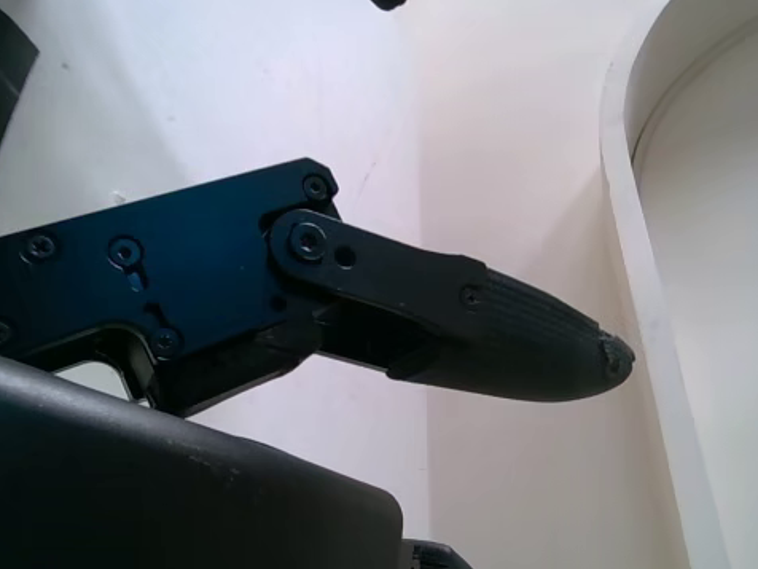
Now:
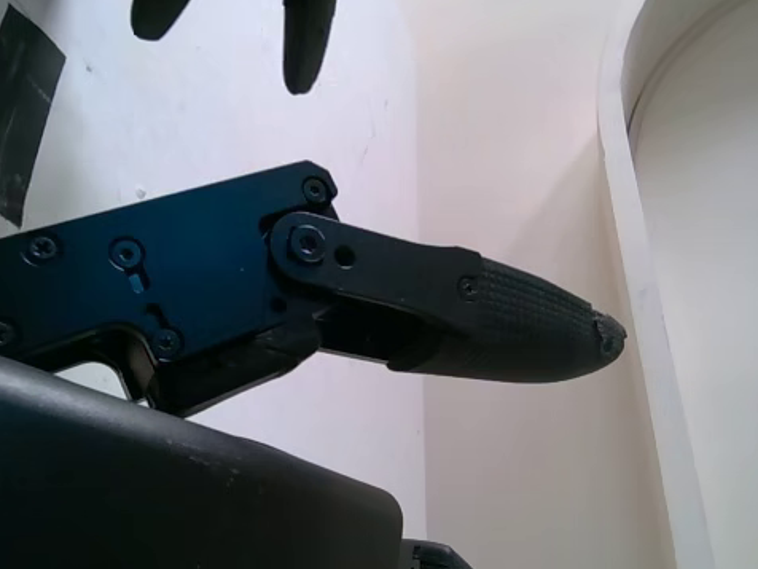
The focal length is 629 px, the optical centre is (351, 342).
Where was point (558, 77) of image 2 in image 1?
[561, 110]
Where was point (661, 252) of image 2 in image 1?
[670, 285]
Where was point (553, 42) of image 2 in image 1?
[555, 76]
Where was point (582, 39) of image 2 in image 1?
[584, 73]
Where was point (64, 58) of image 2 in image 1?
[37, 51]
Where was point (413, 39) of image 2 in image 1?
[415, 73]
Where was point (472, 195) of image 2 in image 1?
[475, 226]
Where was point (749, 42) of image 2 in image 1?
[752, 76]
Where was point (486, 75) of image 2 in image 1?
[488, 109]
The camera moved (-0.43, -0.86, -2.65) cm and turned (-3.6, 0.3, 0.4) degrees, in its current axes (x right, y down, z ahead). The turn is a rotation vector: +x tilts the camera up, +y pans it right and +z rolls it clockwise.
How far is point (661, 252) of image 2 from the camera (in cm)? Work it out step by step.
In image 1: (670, 285)
Lens distortion: small
Corrected for the turn = (670, 285) rotated by (3.6, -0.3, -0.4) degrees = (668, 243)
Shift in y = 243 - 252 = -9 px, too small to triangulate
Estimated depth ~ 86.7 cm
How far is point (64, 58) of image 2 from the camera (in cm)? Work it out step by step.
In image 1: (37, 51)
Lens distortion: small
Corrected for the turn = (37, 51) rotated by (3.6, -0.3, -0.4) degrees = (21, 3)
Shift in y = 3 - 58 = -55 px
Pixels from centre = 3 - 342 = -339 px
Depth = (focal length * move down - pixels from centre * move ahead) / shift = (629 * (-0.86) - (-339) * (-2.65)) / (-55) = (-540.94 - 898.35) / (-55) = -1439.29 / (-55) = 26.2 cm
